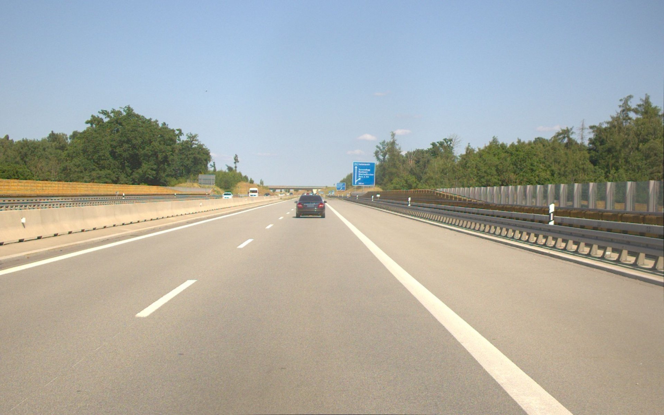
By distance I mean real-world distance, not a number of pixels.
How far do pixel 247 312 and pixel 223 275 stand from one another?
20.0 ft

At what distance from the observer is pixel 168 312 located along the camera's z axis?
14.7 metres

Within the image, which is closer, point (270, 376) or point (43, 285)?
point (270, 376)

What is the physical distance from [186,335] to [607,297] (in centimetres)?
722

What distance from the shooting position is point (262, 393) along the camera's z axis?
888 cm

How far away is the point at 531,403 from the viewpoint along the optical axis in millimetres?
8578

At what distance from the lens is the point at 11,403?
8.42m

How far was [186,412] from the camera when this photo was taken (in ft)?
26.8

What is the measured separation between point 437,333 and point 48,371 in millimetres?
4520

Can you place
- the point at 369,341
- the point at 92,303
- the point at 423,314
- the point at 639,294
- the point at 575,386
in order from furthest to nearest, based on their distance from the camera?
the point at 639,294
the point at 92,303
the point at 423,314
the point at 369,341
the point at 575,386

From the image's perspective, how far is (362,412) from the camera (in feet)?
26.7

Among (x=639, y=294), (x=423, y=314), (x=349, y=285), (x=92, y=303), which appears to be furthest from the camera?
(x=349, y=285)

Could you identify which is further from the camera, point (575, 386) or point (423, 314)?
point (423, 314)

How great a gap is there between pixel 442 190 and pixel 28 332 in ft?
217

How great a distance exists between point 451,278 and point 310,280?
8.47 feet

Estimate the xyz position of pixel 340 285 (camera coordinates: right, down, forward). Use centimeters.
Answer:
(18, 132, 1912)

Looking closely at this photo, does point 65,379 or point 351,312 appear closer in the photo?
point 65,379

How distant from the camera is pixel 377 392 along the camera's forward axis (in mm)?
8973

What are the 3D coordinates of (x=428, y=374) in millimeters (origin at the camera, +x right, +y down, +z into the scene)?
(829, 1425, 9960)

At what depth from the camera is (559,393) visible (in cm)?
901

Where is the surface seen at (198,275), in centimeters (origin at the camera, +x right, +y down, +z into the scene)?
(-230, 127, 2082)

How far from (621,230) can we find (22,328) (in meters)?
16.4

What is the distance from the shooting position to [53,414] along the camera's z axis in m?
7.98
